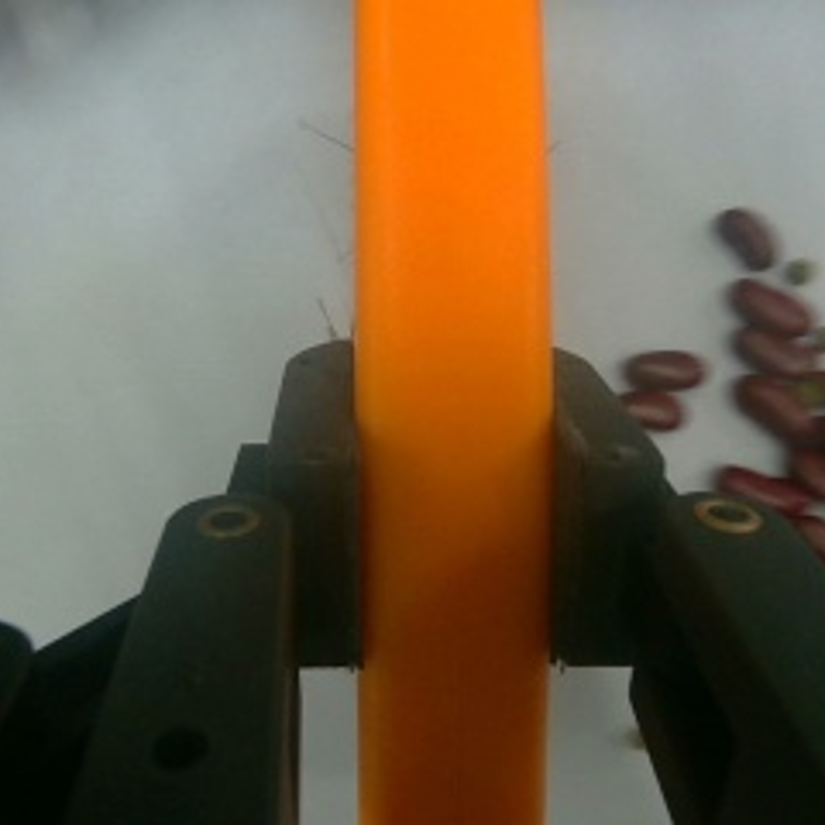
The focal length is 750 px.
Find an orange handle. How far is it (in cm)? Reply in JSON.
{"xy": [455, 403], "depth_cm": 6.9}
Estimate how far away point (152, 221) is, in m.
0.178
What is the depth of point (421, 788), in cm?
7.2
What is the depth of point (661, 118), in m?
0.153
